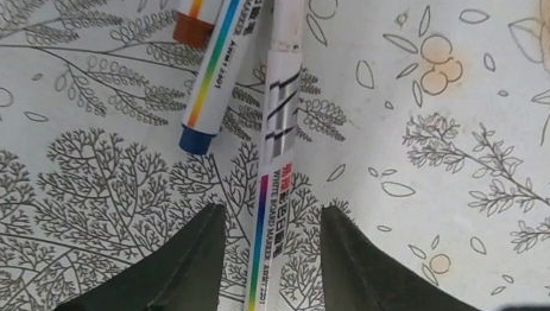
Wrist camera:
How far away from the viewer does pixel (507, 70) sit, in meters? I'd say 0.155 m.
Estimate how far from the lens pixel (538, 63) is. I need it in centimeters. Estimated at 15.5 cm.
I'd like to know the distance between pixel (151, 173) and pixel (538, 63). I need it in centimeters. Roughly 12.4 cm.
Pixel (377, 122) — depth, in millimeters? Somewhere near 158 mm.
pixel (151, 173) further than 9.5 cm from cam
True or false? true
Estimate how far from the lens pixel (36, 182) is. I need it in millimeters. Estimated at 157 mm.
